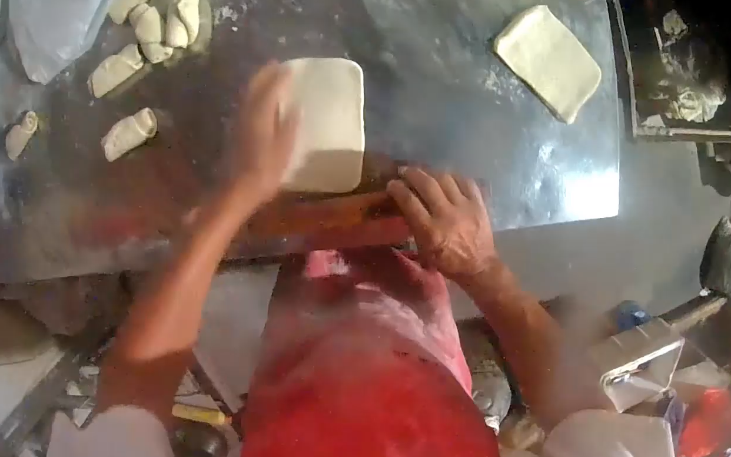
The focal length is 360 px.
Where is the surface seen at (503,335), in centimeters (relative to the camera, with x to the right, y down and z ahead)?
(15.9, 12.5, 38.7)

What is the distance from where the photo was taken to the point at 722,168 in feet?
3.539

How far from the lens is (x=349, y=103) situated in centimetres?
43.1

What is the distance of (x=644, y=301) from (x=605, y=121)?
138.3 cm

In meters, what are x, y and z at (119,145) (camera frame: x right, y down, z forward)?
(-0.350, -0.117, 0.415)

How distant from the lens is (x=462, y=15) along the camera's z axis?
1.337ft

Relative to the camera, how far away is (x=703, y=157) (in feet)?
3.634

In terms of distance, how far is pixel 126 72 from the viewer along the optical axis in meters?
0.405

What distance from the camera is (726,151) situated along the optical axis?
1021mm

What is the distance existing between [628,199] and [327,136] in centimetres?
163.7

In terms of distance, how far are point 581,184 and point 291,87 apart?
1.418 feet

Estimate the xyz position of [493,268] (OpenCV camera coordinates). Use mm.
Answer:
(146, 46, 394)

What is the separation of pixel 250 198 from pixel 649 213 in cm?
189.2

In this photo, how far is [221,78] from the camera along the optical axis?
44.0cm

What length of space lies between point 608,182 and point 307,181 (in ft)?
1.470

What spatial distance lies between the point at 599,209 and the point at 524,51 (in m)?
0.270

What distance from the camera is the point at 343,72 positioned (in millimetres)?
419

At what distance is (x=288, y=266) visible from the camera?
28.20 inches
